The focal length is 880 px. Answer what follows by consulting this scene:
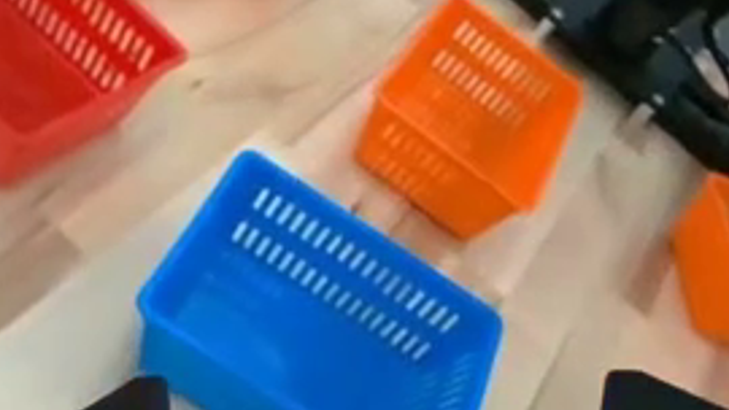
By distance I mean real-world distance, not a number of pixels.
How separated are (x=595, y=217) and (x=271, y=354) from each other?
0.31 m

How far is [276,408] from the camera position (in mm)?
357

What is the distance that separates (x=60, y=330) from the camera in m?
0.38

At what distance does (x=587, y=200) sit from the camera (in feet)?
2.13

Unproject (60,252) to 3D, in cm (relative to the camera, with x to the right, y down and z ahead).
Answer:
(-14.3, 2.2, 40.1)

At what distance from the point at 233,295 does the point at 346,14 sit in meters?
0.28

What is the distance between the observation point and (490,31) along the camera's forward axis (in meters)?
0.61

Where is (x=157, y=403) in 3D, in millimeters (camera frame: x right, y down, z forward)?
(-24, 23, 98)

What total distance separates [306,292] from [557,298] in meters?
0.19

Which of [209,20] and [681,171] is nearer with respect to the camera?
[209,20]

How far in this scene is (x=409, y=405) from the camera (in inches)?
17.43

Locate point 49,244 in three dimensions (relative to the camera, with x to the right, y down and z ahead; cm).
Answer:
(-14.8, 1.8, 40.0)

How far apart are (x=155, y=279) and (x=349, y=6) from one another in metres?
0.35

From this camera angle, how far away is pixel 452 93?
635mm

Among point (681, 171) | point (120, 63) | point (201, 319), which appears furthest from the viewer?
point (681, 171)

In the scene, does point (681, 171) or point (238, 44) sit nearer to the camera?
point (238, 44)

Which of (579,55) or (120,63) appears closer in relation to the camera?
(120,63)

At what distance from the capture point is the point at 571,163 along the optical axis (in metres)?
0.67

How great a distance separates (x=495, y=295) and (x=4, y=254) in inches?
11.37

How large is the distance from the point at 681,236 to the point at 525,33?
0.21 m

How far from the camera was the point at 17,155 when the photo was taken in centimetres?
37.3

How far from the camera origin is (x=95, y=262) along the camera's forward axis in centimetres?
40.7

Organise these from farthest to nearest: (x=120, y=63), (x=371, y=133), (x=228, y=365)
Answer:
(x=371, y=133) → (x=120, y=63) → (x=228, y=365)
